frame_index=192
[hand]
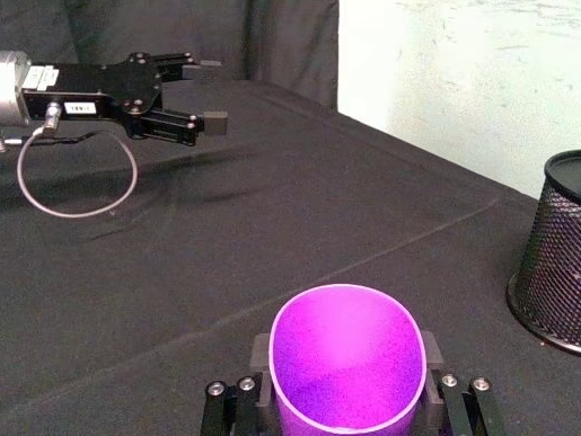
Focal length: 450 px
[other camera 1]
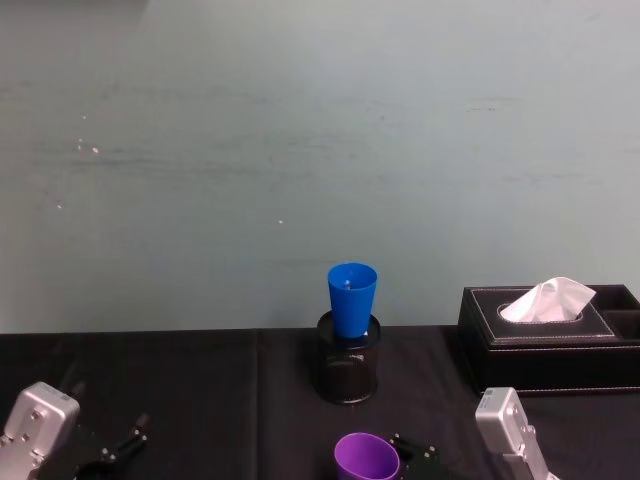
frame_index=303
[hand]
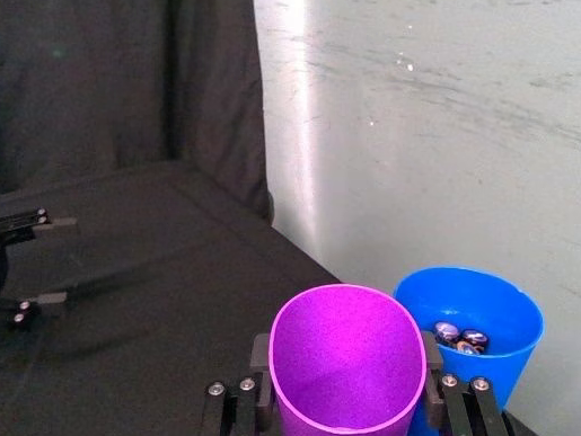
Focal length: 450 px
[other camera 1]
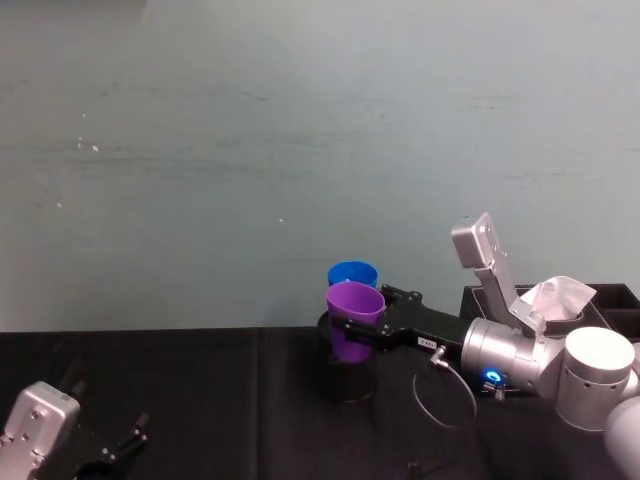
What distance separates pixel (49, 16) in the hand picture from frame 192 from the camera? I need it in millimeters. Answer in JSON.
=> {"estimate_mm": 673}
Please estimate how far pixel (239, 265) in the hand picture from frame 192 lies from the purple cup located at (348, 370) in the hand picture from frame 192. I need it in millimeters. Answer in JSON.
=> {"estimate_mm": 179}
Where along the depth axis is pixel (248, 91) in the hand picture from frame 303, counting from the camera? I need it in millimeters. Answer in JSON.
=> {"estimate_mm": 853}
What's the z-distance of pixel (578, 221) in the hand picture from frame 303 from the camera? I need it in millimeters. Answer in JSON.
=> {"estimate_mm": 517}
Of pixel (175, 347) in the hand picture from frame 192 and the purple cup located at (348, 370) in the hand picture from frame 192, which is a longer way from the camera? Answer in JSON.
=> {"estimate": "pixel (175, 347) in the hand picture from frame 192"}
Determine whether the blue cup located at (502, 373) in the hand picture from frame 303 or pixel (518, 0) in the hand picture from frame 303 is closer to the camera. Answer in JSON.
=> {"estimate": "blue cup located at (502, 373) in the hand picture from frame 303"}
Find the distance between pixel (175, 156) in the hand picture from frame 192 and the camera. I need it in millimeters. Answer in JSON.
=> {"estimate_mm": 529}
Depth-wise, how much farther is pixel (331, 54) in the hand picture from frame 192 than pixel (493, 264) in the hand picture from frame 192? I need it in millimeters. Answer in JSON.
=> {"estimate_mm": 544}
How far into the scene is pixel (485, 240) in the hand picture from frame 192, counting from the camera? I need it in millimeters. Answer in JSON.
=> {"estimate_mm": 365}
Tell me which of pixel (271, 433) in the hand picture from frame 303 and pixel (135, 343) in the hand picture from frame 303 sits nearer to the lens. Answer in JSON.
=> {"estimate": "pixel (271, 433) in the hand picture from frame 303"}
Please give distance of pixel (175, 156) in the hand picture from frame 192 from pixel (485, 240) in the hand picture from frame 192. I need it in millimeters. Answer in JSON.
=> {"estimate_mm": 353}
